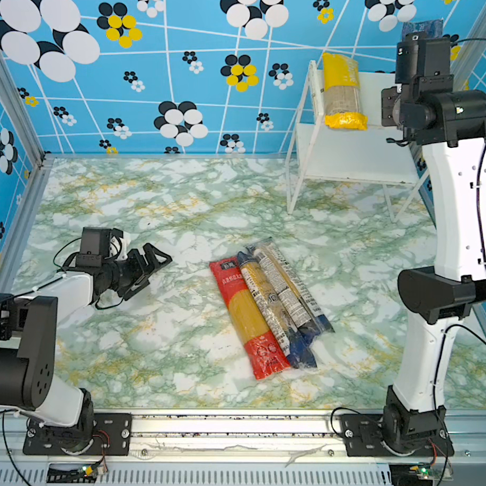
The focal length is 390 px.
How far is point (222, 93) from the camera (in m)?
1.10
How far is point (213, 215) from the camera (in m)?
1.09
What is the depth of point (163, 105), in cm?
113.0
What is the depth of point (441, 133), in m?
0.49
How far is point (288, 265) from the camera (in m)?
0.96
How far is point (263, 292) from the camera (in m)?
0.89
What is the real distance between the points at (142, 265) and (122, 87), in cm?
52.2
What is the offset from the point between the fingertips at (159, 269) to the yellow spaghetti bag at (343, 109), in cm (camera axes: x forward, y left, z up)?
-12.7, -39.0, 35.3
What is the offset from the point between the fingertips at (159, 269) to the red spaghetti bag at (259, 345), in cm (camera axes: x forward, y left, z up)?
-10.2, -22.4, -14.0
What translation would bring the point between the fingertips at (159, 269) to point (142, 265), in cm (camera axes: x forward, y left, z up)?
-9.4, 2.6, 2.7
